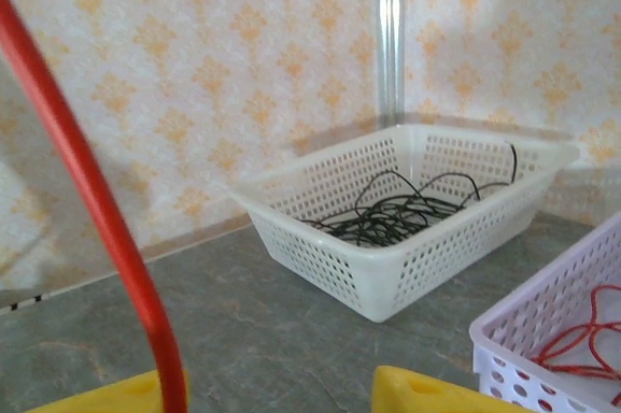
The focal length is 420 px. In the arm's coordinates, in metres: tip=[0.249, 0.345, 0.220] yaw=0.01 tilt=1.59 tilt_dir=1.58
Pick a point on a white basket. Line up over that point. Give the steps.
White basket: at (376, 281)
Spot straight below the gripper: below the image
Offset right in the image ≈ 0.065 m
Offset up in the image ≈ 0.238 m
Image right, in the arm's axes = (cos(yaw), sin(yaw)) = (cos(0.01), sin(0.01)) = (1.000, 0.010)
Image up, in the arm's axes = (-sin(yaw), cos(yaw)) = (-0.010, 1.000)
Move = offset right × image right + offset up × image up = 0.065 × (1.000, 0.010) + 0.238 × (-0.010, 1.000) = (0.063, 0.239) m
Goal = tip + move = (0.249, 0.345) + (0.063, 0.239) = (0.312, 0.584) m
Length of the move = √(0.063² + 0.239²) = 0.247 m
Lined up before moving (within 0.02 m)? 0.247 ≥ 0.02, so no
